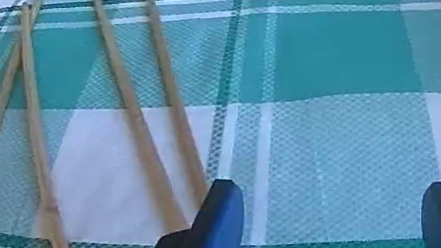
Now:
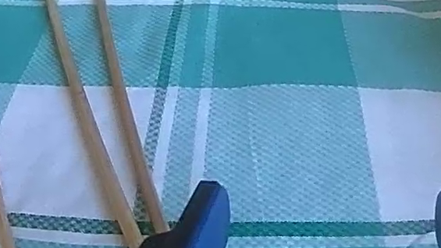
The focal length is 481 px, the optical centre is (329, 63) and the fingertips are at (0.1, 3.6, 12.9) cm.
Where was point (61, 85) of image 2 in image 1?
[118, 108]
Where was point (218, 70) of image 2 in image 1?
[278, 83]
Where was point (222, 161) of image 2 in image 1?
[286, 180]
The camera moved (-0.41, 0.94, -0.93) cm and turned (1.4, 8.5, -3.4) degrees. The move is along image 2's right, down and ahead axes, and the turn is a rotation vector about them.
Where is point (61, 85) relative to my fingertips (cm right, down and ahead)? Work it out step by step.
Match in image 1: (118, 108)
Lens distortion: too large to triangulate
Depth ≈ 21.8 cm
Right of the camera ≈ -13.7 cm
Down from the camera ≈ 1.1 cm
Offset = (right, down, depth) - fingertips = (-13.7, 1.1, 21.8) - (0.1, 3.6, 12.9) = (-13.8, -2.5, 8.9) cm
If I closed now, would that point be between the fingertips? no
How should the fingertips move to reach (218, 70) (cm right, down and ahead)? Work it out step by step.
Match in image 1: (278, 83)
Lens distortion: small
Without the rotation = (278, 83) rotated by (-1.4, -8.5, 3.4) degrees = (203, 90)
Parallax in y = 90 - 70 = 20 px
Pixels from centre = 90 - 63 = 27 px
Depth = (focal length · move down - pixels from centre · move ahead) / parallax = (481 · 0.94 - 27 · (-0.93)) / 20 = (452.14 - (-25.11)) / 20 = 477.25 / 20 = 23.9 cm
Right of the camera = (x - centre x) · depth / focal length = (218 - 329) · 23.9 / 481 = -5.5 cm
Down from the camera = (y - centre y) · depth / focal length = (70 - 63) · 23.9 / 481 = 0.3 cm
Offset = (right, down, depth) - fingertips = (-5.5, 0.3, 23.9) - (0.1, 3.6, 12.9) = (-5.6, -3.3, 11.0) cm
If I closed now, would that point be between the fingertips? no
